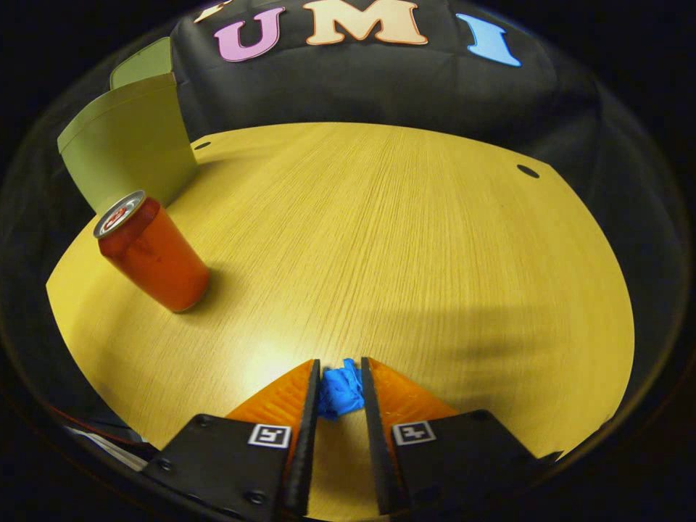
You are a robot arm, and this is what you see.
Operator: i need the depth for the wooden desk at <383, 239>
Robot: About 0.229 meters.
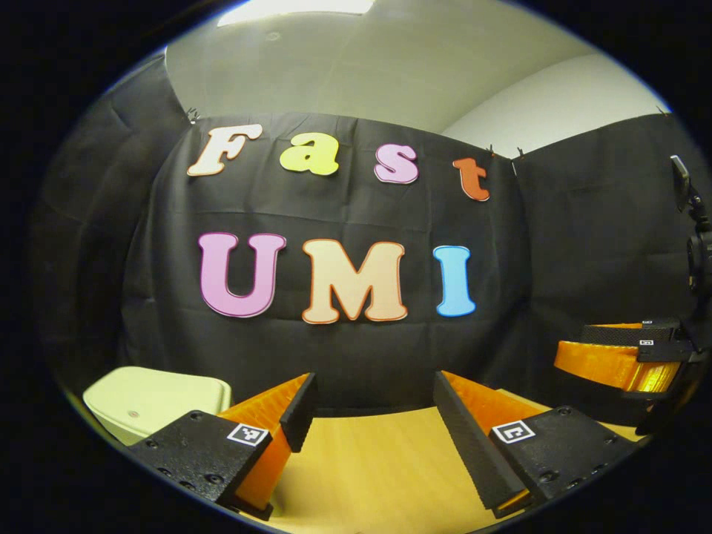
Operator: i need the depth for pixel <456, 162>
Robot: About 0.847 meters.
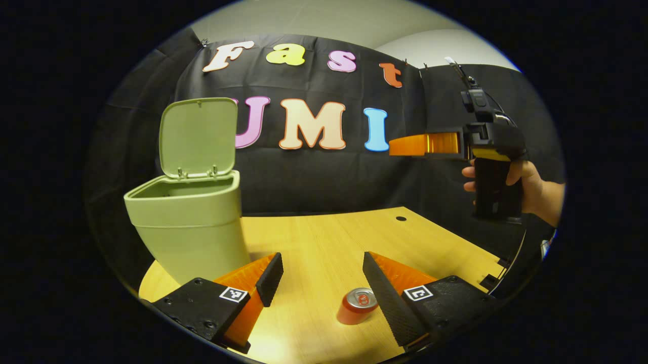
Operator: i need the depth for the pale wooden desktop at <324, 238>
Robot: About 0.510 meters.
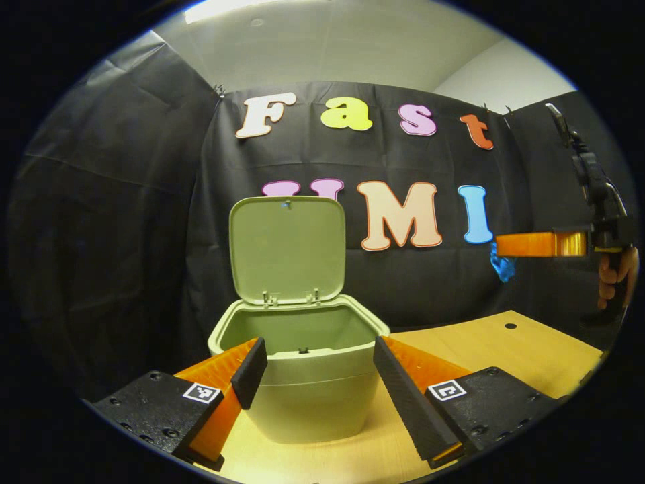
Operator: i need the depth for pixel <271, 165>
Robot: About 0.759 meters.
